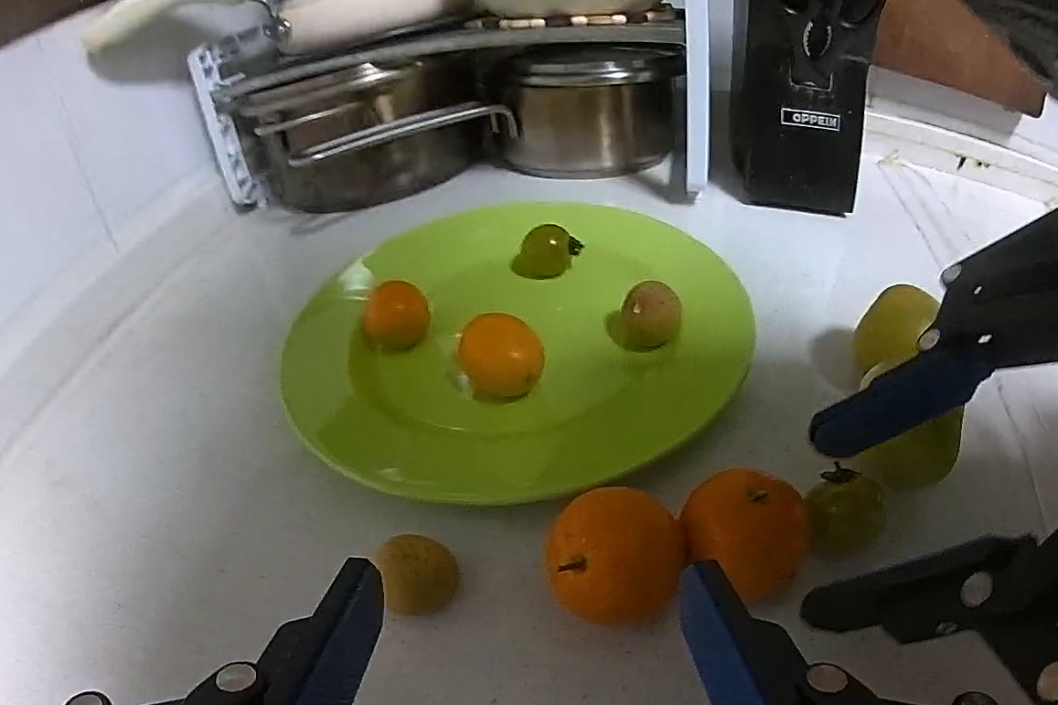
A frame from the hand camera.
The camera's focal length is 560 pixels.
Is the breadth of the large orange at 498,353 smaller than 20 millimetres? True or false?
false
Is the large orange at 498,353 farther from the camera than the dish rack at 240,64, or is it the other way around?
The dish rack, it's more distant.
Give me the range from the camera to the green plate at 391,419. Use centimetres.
Looks like 22.5 centimetres.
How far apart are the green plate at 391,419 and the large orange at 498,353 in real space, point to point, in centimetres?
~5.2 centimetres
